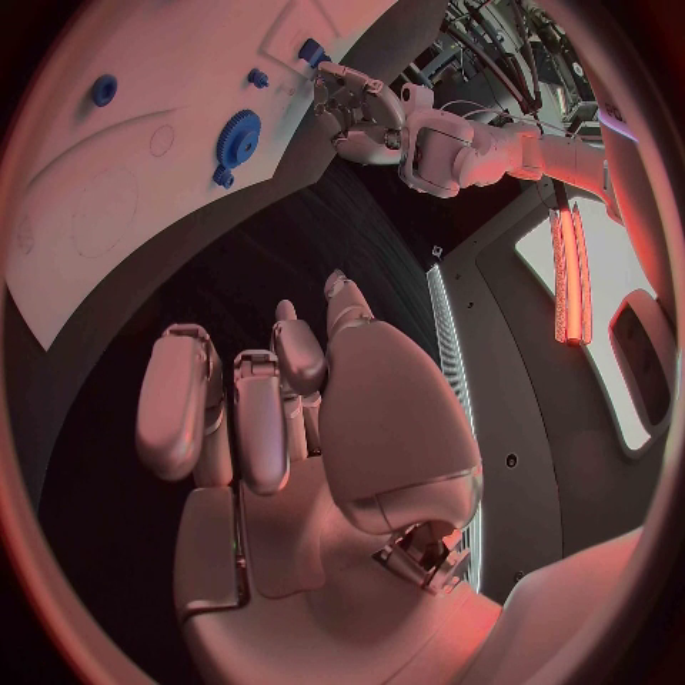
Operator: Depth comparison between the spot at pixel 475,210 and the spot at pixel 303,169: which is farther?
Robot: Of the spot at pixel 475,210 and the spot at pixel 303,169, the one farther from the camera is the spot at pixel 475,210.
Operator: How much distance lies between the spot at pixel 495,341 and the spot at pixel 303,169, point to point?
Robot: Straight-line distance, the spot at pixel 495,341 to the spot at pixel 303,169: 2.04 metres.
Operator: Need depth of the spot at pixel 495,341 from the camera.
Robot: The depth of the spot at pixel 495,341 is 1.54 metres.
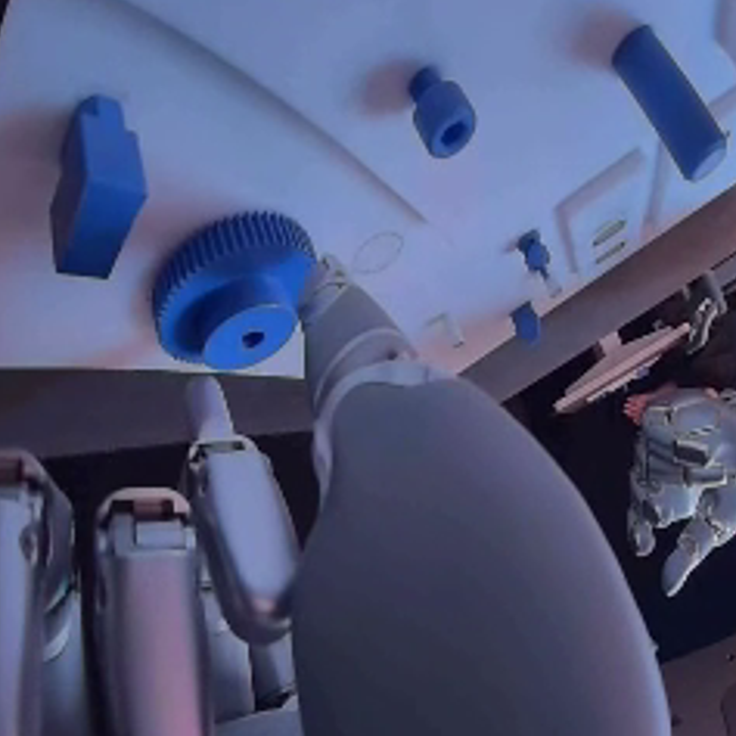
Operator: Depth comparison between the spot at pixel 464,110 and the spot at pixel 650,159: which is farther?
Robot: Of the spot at pixel 464,110 and the spot at pixel 650,159, the one farther from the camera is the spot at pixel 650,159.
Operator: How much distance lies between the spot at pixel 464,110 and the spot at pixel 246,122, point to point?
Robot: Straight-line distance, the spot at pixel 464,110 to the spot at pixel 246,122: 0.05 metres.
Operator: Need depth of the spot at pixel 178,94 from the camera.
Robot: The depth of the spot at pixel 178,94 is 0.08 metres.
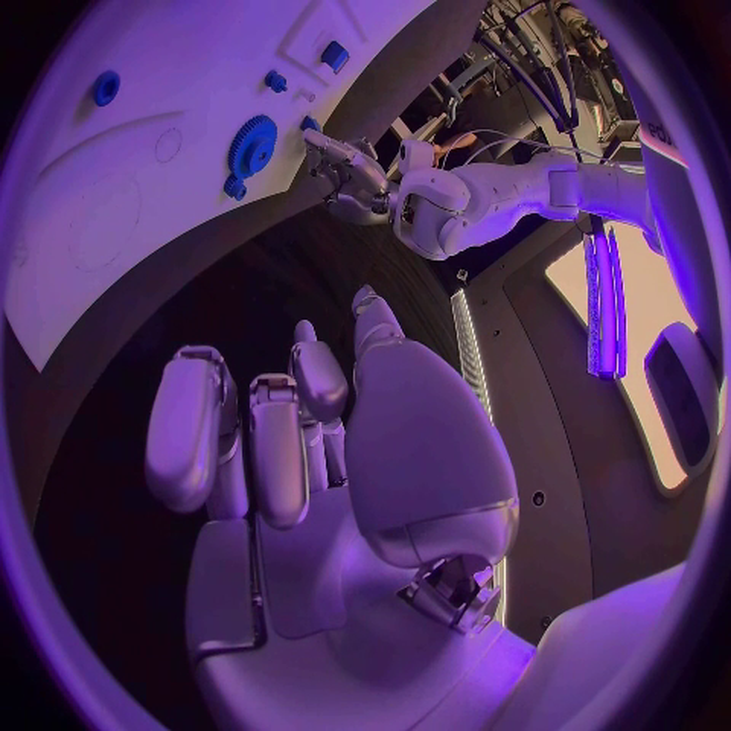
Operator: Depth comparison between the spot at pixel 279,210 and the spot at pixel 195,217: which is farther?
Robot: Of the spot at pixel 279,210 and the spot at pixel 195,217, the one farther from the camera is the spot at pixel 279,210.
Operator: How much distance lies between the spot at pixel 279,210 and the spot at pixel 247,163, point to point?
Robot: Straight-line distance, the spot at pixel 279,210 to the spot at pixel 247,163: 0.23 metres.
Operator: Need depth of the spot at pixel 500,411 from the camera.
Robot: The depth of the spot at pixel 500,411 is 1.61 metres.
